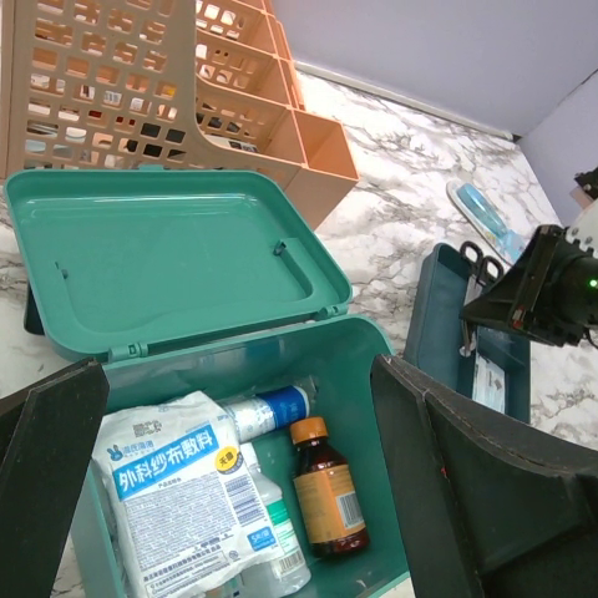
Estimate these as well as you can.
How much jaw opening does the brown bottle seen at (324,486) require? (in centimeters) 4.1 cm.
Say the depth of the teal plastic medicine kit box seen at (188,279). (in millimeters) 342 mm.
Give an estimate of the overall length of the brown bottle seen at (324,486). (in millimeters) 98 mm.
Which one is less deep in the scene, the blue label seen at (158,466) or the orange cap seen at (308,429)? The blue label.
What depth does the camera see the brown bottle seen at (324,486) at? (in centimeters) 35.8 cm.
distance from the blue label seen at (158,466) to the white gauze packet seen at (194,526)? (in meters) 0.039 m.
